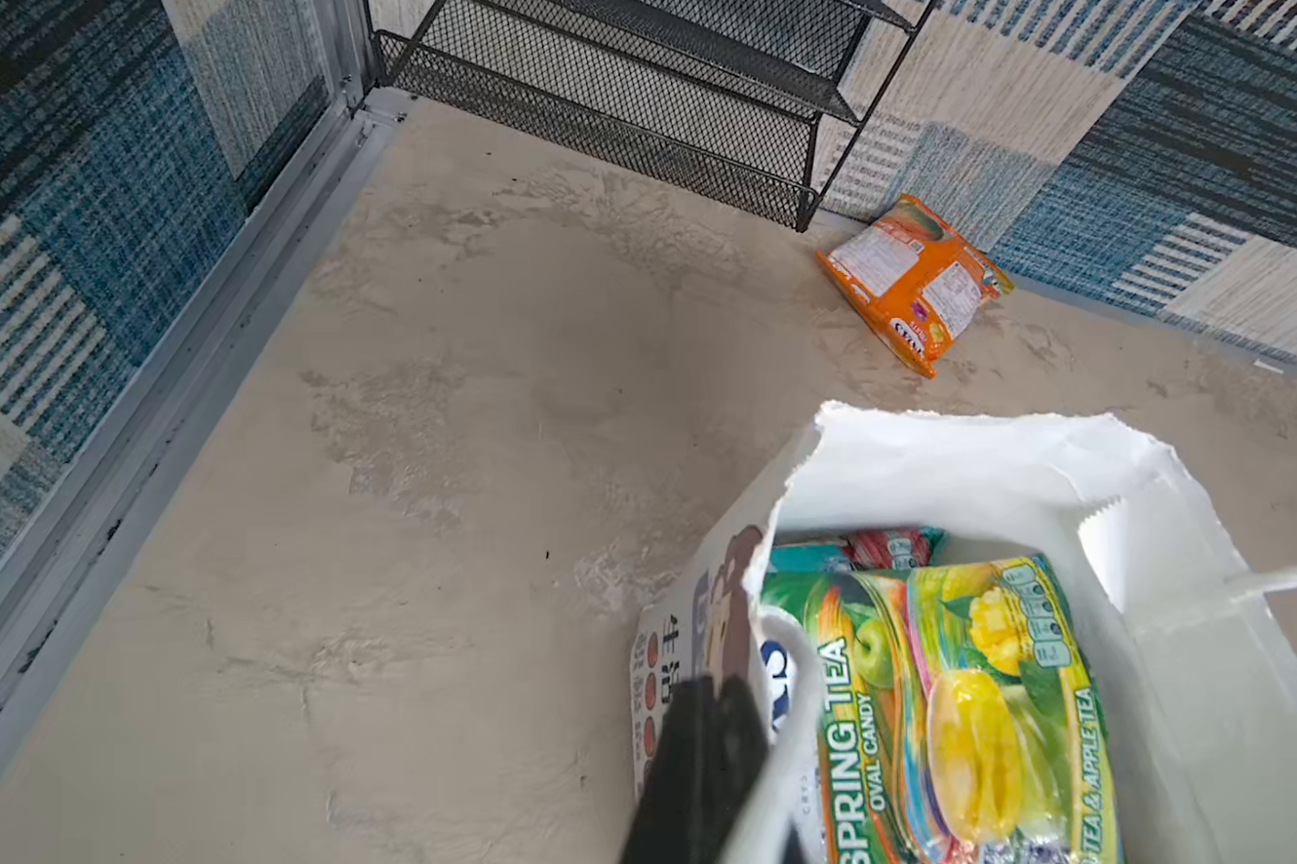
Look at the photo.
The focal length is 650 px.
Can the hand, opened 7 inches, get around the bag near [907, 270]?
A. Yes B. No
A
Camera distance of the green packet near [959, 827]?
A. 9 inches B. 6 inches
A
Measure how far the green packet near [959, 827] and the bag near [907, 270] are from each other.
A. 29 inches B. 52 inches C. 91 inches D. 16 inches
D
How far does the camera sit from the bag near [907, 270]?
A. 46 inches B. 23 inches
B
